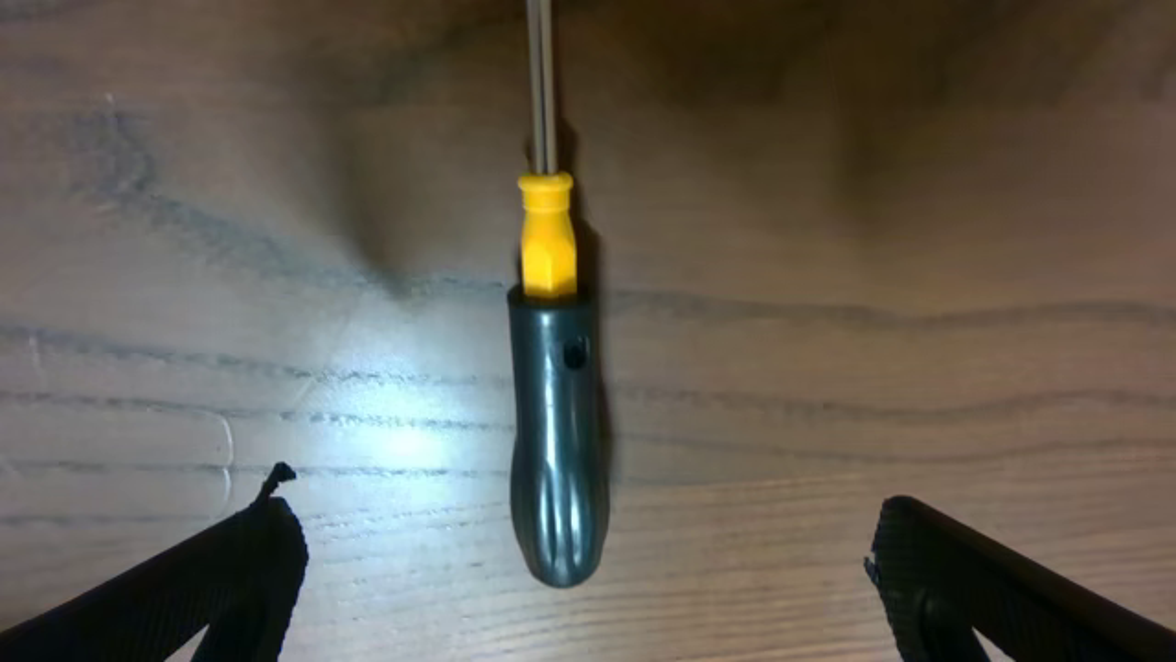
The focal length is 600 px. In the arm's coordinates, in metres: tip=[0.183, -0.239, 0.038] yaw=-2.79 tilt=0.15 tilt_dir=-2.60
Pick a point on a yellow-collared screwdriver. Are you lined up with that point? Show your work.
Yellow-collared screwdriver: at (557, 469)
Going straight down, the gripper lands at: (558, 429)
Gap right in the image: about -0.001 m
Gap up in the image: about -0.010 m
Image right, in the arm's axes = (cos(yaw), sin(yaw)) = (cos(-2.79), sin(-2.79)) = (-0.939, -0.344)
Image up, in the arm's axes = (-sin(yaw), cos(yaw)) = (0.344, -0.939)
Move = gap right * image right + gap up * image up = -0.001 * (-0.939, -0.344) + (-0.010) * (0.344, -0.939) = (-0.003, 0.010) m
Target = tip + move = (0.183, -0.239) + (-0.003, 0.010) = (0.180, -0.229) m
Distance to move = sqrt((-0.003)^2 + 0.010^2) = 0.010 m
Lined up (within 0.02 m)? 0.010 < 0.02, so yes
